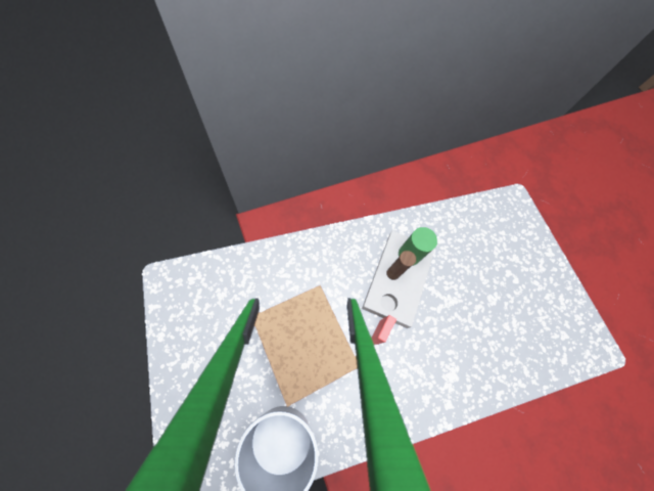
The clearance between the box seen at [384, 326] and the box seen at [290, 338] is 1.6 inches.
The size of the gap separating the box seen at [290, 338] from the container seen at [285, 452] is 0.2 inches.
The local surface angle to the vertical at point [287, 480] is 3°.
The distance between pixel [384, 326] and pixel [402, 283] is 3.1 inches.
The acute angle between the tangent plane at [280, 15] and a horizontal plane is 90°.
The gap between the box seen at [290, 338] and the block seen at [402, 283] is 2.0 inches.
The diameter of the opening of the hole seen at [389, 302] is 1.0 inches.
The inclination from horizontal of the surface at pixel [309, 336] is 0°.
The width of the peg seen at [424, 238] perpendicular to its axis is 1.3 inches.
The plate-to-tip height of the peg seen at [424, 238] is 2.3 inches.
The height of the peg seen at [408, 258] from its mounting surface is 2.5 inches.
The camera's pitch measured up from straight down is 23°.
